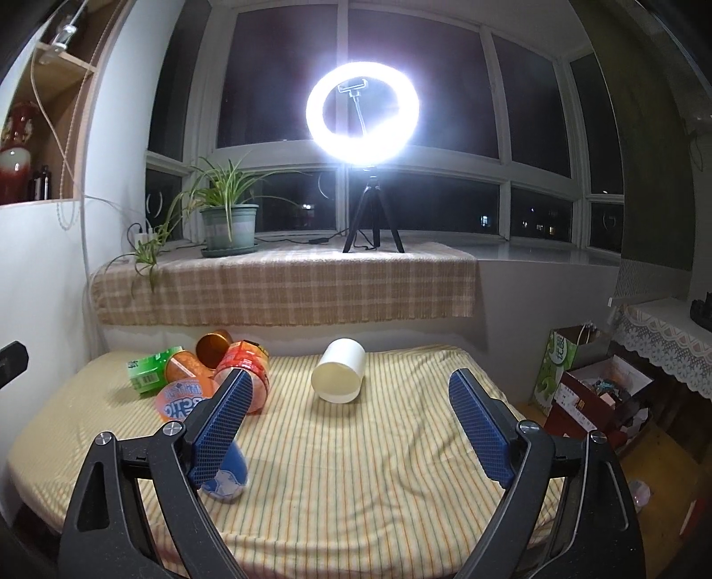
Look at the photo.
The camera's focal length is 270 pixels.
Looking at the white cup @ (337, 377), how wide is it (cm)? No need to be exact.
7

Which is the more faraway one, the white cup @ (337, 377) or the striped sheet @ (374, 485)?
white cup

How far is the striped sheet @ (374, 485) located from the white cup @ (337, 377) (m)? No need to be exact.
0.17

